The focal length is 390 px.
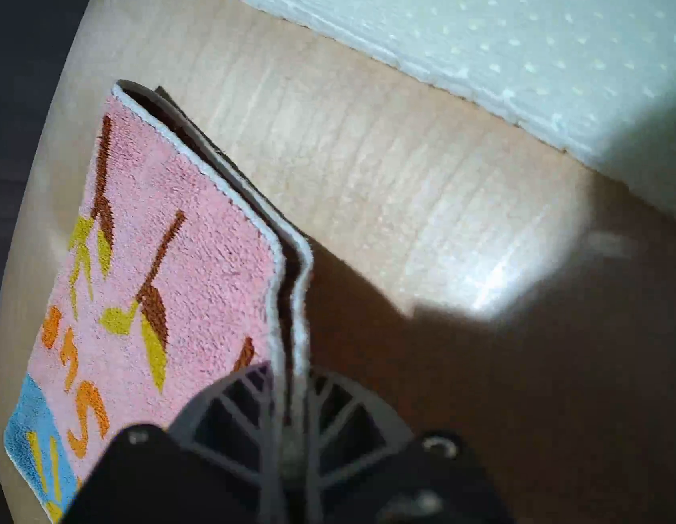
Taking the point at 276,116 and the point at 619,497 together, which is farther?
the point at 276,116

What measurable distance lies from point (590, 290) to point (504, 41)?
0.075m

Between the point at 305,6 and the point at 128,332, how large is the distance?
186 mm

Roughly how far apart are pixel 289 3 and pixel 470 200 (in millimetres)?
111

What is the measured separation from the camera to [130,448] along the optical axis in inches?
2.68

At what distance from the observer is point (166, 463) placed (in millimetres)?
66

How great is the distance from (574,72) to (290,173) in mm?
105

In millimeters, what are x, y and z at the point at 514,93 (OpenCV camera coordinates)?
(50, -47, 108)

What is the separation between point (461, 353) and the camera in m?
0.125

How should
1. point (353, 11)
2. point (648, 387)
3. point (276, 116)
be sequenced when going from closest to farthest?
point (648, 387), point (353, 11), point (276, 116)

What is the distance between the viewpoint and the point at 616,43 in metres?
0.093

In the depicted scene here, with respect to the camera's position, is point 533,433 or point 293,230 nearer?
point 533,433

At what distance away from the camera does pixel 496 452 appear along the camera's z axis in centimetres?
11.8

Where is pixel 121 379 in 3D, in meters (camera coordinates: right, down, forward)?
(-0.124, 0.069, 0.208)

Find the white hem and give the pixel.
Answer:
(294,296)

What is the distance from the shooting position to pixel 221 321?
6.38 inches

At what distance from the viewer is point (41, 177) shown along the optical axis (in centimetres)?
33.0

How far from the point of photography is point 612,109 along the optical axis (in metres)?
0.095
